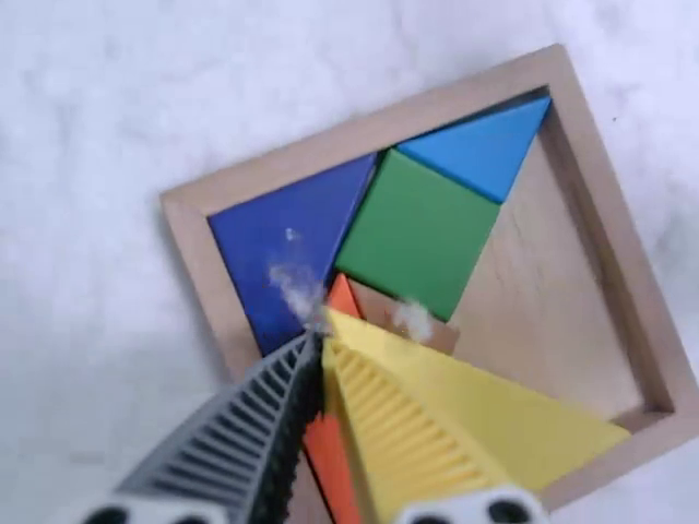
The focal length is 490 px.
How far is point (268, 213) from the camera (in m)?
0.130
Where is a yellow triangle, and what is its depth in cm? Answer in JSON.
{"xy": [542, 437], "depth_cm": 13.3}
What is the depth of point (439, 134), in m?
0.134
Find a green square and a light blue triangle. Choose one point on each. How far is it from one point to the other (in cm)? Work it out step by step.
Green square: pixel (416, 239), depth: about 13.2 cm
Light blue triangle: pixel (482, 152), depth: about 13.5 cm
Gap across the image: about 3.0 cm
Depth gap = 13.5 - 13.2 = 0.3 cm
Distance = sqrt(gap across the image^2 + depth gap^2) = sqrt(3.0^2 + 0.3^2) = 3.0 cm
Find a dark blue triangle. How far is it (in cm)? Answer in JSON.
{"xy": [292, 228], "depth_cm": 13.1}
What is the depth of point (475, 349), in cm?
14.3
